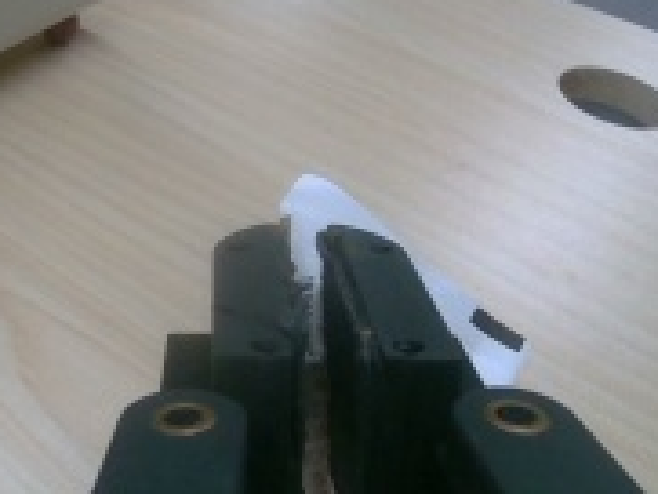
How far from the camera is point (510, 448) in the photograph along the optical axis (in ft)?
0.224

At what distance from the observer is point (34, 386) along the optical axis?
19.8 centimetres

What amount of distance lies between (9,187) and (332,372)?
19.3 centimetres

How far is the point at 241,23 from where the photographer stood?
35.6cm

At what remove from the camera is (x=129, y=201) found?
25.6 cm

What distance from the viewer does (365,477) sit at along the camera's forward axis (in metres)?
0.078

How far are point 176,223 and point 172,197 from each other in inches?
0.49

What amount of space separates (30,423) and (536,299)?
157 millimetres

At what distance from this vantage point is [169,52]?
328 millimetres

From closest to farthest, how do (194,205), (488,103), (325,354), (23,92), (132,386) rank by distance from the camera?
(325,354)
(132,386)
(194,205)
(23,92)
(488,103)

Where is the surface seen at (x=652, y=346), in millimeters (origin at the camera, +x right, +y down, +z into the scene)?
(97, 30, 254)

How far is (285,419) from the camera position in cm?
7.9

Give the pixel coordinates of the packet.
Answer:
(474, 328)

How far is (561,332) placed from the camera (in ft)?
0.821

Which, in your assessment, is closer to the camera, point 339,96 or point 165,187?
point 165,187

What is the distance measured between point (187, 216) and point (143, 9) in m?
0.141

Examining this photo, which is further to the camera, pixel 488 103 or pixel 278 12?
pixel 278 12

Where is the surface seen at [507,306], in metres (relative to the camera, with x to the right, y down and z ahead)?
(0.054, 0.018, 0.254)
